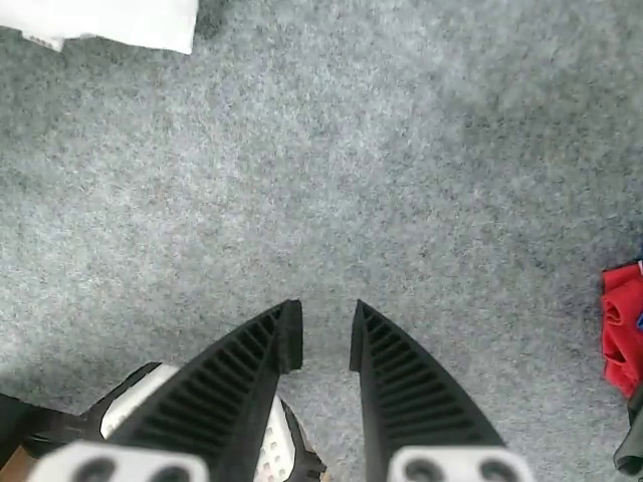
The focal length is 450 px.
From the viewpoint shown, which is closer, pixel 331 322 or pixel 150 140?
pixel 150 140

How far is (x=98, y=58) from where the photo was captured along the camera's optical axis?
186 mm

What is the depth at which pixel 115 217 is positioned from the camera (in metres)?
0.214

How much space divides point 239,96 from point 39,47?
82 millimetres

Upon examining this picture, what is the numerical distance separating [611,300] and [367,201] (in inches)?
4.82

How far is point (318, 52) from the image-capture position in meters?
0.183

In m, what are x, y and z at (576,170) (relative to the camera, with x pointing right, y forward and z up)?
(0.108, 0.200, 0.031)

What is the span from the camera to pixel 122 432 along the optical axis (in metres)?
0.084

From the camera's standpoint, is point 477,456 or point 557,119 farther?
point 557,119

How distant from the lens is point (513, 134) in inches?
7.64

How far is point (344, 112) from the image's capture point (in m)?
0.192

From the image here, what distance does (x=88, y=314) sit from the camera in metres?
0.236

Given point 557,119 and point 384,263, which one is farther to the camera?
point 384,263

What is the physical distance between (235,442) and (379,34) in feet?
0.514

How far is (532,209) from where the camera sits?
208 mm

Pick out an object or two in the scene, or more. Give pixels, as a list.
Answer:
- white shirt (101, 20)

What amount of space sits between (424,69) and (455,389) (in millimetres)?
136

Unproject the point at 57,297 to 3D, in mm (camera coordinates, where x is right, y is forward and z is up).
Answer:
(-140, 233, -29)
